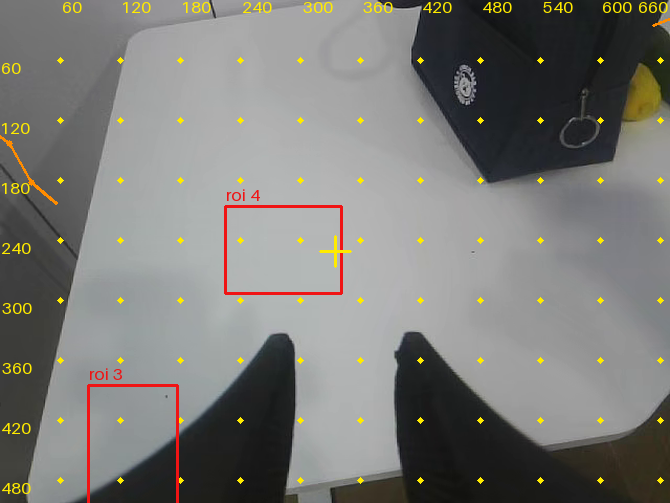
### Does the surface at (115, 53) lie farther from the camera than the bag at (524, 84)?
Yep.

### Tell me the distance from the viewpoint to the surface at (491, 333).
33.0 cm.

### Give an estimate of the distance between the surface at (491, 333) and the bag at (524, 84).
16.9 cm.

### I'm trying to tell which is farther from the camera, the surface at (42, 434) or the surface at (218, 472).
The surface at (42, 434).

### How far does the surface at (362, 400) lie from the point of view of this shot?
31.0 cm.

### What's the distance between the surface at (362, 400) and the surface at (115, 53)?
50.4 cm.

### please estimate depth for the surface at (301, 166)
44.0 cm.

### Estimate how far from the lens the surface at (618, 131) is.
39.3 cm.

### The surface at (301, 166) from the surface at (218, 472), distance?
38.4 cm.

